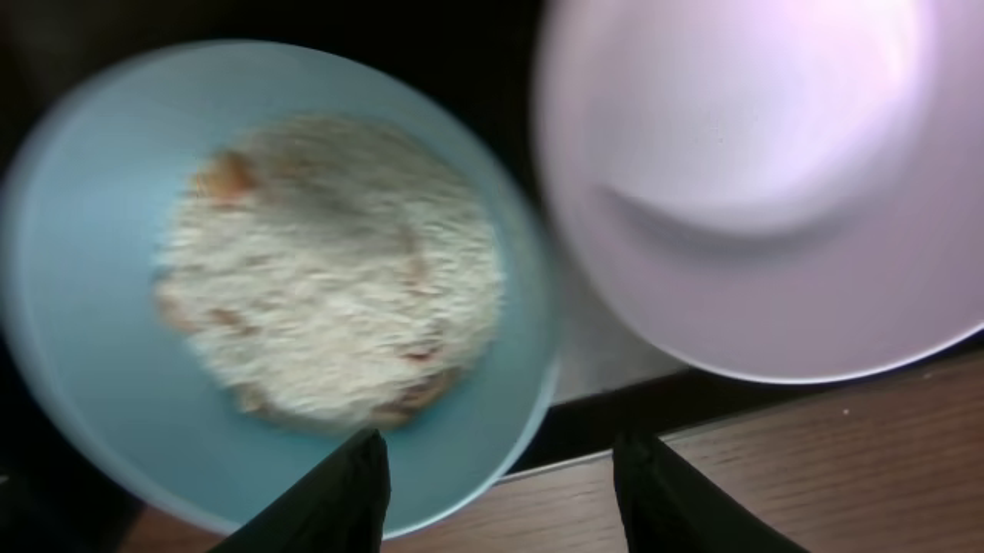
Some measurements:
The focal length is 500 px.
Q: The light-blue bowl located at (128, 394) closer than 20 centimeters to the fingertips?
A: yes
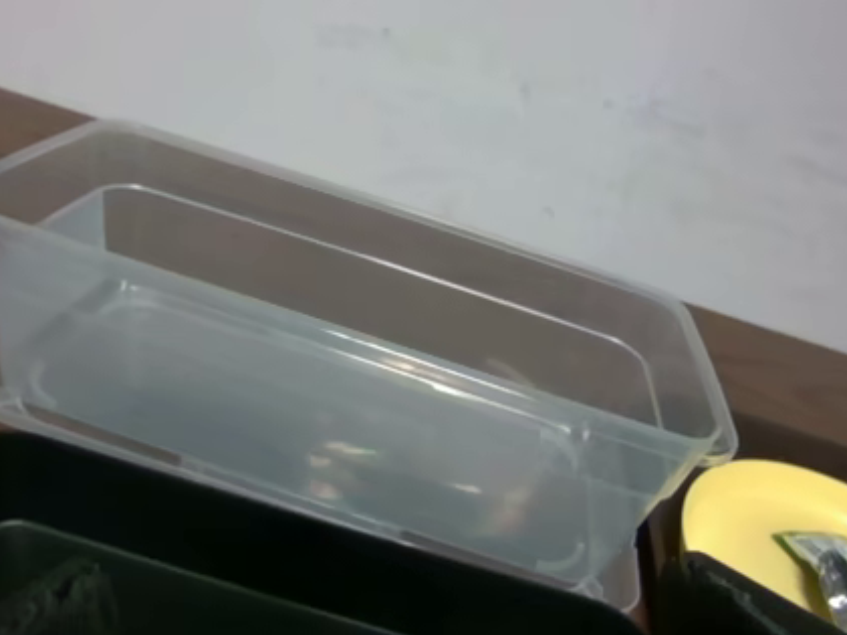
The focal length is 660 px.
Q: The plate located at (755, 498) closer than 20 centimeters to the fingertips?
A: no
